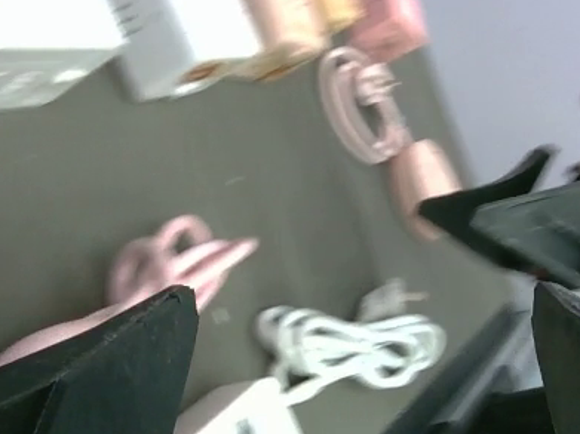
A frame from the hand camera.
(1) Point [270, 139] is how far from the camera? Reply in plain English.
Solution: Looking through the camera, point [270, 139] is about 16.3in away.
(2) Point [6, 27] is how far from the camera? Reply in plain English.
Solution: Looking through the camera, point [6, 27] is about 7.9in away.
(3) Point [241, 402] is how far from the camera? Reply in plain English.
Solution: Looking through the camera, point [241, 402] is about 10.4in away.
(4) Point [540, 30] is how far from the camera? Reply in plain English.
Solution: Looking through the camera, point [540, 30] is about 29.8in away.
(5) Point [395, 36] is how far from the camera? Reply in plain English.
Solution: Looking through the camera, point [395, 36] is about 22.8in away.
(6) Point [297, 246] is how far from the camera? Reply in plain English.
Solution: Looking through the camera, point [297, 246] is about 15.6in away.
